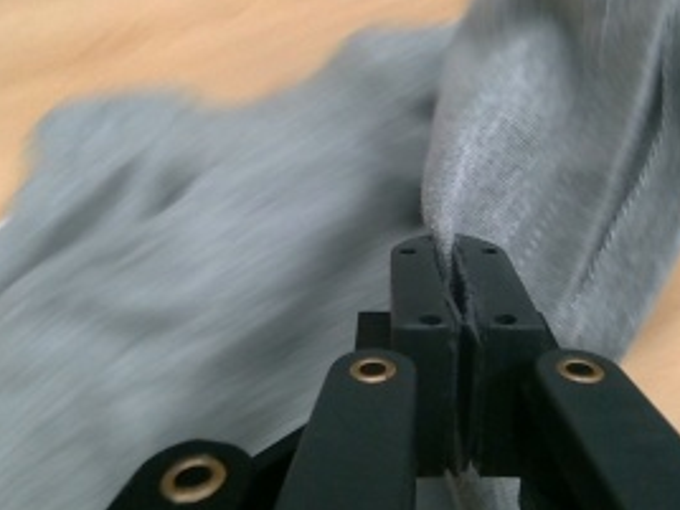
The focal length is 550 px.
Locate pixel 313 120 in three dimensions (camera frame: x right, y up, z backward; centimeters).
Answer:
(-1.0, 5.4, -22.4)

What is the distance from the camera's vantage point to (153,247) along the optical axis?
0.190 meters

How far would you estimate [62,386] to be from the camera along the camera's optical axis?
0.163 m

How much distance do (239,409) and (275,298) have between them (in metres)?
0.036

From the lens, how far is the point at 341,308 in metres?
0.181

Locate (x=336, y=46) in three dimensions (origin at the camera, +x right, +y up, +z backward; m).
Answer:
(-0.001, 0.100, -0.264)

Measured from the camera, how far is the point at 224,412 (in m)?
0.162

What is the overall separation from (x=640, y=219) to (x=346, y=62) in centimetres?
14.5

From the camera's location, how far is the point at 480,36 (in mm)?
161

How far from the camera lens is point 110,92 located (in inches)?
9.14

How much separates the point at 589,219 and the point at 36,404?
162mm

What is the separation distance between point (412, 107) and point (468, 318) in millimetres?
155

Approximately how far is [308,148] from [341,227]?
0.040 metres

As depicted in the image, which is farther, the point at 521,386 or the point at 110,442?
the point at 110,442

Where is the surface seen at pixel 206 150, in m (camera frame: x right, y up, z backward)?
(-0.050, 0.039, -0.213)

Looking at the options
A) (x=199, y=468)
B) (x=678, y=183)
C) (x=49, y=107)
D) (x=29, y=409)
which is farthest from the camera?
(x=49, y=107)

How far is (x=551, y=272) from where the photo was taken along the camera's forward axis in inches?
5.73

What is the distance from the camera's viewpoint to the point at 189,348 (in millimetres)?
170

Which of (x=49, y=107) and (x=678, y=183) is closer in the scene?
(x=678, y=183)

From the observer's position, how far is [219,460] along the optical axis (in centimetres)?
6.2

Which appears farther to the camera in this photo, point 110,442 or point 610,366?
point 110,442

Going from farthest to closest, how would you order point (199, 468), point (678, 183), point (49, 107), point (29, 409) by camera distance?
point (49, 107) > point (29, 409) > point (678, 183) > point (199, 468)
